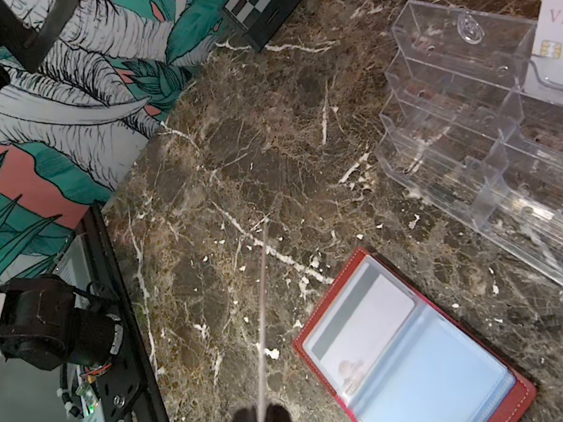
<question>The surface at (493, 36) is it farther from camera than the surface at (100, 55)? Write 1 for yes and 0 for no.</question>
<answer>0</answer>
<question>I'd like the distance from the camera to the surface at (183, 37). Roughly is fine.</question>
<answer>From where the picture was taken, the surface at (183, 37) is about 73 centimeters away.</answer>
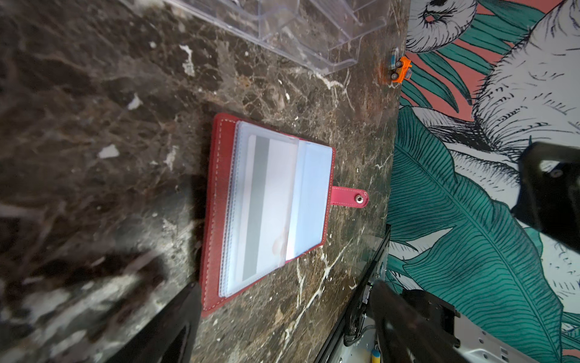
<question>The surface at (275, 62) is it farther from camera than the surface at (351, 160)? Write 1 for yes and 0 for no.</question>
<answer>0</answer>
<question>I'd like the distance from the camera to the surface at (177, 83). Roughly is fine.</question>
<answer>From where the picture was taken, the surface at (177, 83) is about 9 centimeters away.</answer>
